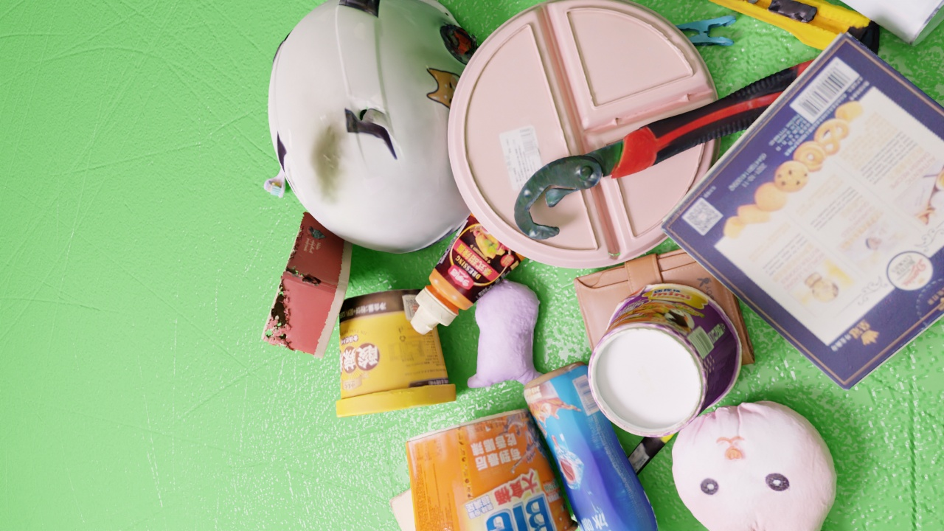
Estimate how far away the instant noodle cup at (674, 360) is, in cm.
52.1
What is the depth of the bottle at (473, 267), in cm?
63.0
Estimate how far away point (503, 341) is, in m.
0.630
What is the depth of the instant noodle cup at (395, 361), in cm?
67.8
